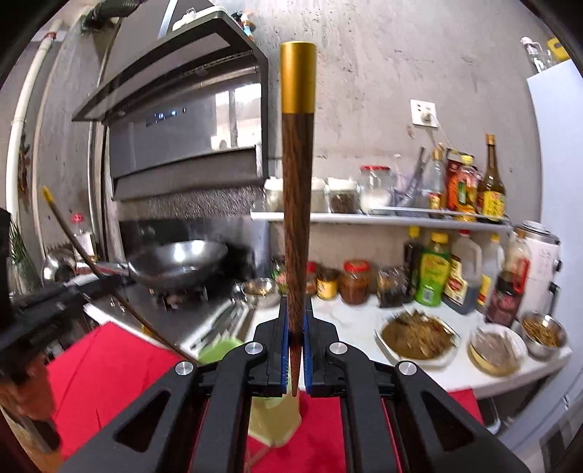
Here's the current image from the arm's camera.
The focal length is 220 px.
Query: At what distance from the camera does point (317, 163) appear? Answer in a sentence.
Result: I'd say 67.4 centimeters.
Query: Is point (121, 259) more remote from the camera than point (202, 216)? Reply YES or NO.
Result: YES
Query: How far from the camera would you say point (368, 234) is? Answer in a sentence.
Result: I'd estimate 69.6 centimeters.
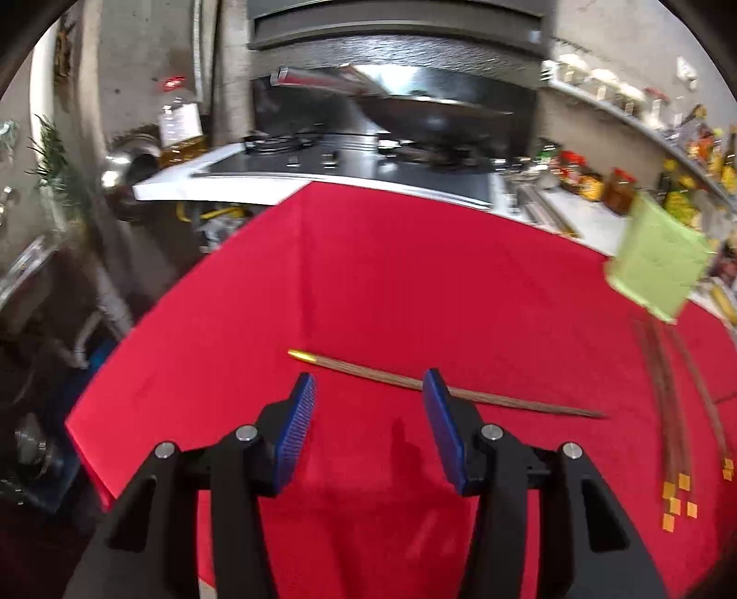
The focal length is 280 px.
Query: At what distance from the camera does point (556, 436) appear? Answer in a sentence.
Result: I'd say 15.2 centimeters.
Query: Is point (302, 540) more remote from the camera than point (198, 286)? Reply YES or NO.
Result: NO
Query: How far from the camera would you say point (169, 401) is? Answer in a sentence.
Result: I'd estimate 16.3 centimeters.
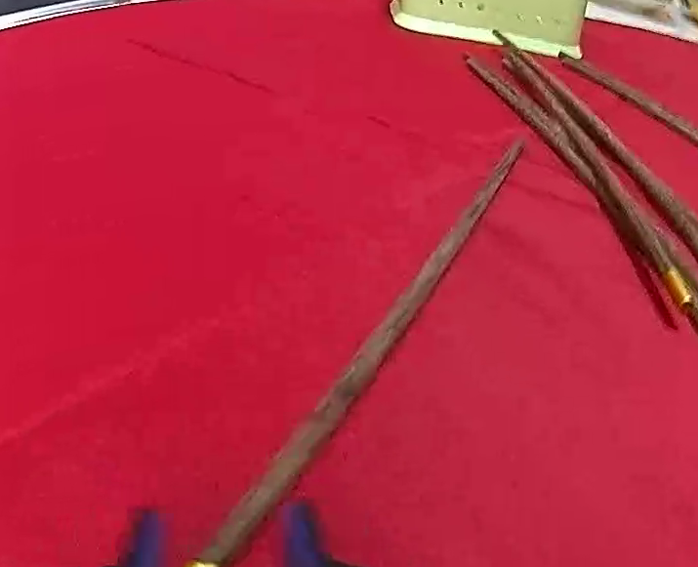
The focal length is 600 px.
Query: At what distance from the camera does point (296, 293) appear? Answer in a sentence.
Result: I'd say 18.6 centimeters.
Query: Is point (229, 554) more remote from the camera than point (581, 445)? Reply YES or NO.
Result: NO
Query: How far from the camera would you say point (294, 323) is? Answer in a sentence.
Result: I'd estimate 17.5 centimeters.
